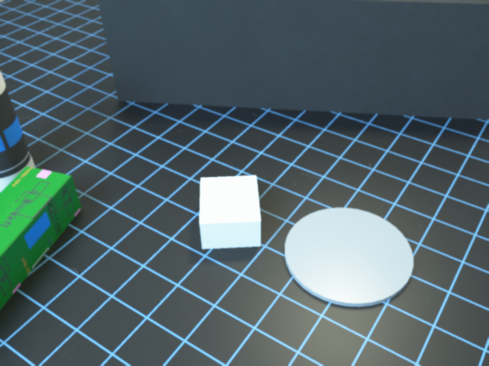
(1) Which lies at a shorter distance from the camera: pixel column 283, row 46 or the coaster at column 348, row 257?
Solution: Comparing how far pixel column 283, row 46 and the coaster at column 348, row 257 are from the camera, the nearer is the coaster at column 348, row 257.
(2) Estimate depth: the block at column 229, row 212. Answer in centimetres.
Solution: The block at column 229, row 212 has a depth from the camera of 39.7 cm.
(3) depth of pixel column 195, row 359
Answer in centimetres.
Solution: The depth of pixel column 195, row 359 is 33.4 cm.
(4) Report the depth value at pixel column 0, row 176. Answer in centimetres.
Solution: The depth of pixel column 0, row 176 is 45.1 cm.
(5) How far away does pixel column 231, row 33 sit from the point where this was shot? Answer in centimetres.
Solution: Pixel column 231, row 33 is at a depth of 50.7 cm.
(6) Identify whichever of pixel column 23, row 241 and pixel column 215, row 27 lies farther from the camera.
Solution: Comparing how far pixel column 23, row 241 and pixel column 215, row 27 are from the camera, the farther is pixel column 215, row 27.
(7) Is the camera more than 20 cm away from pixel column 371, row 277?
Solution: Yes.
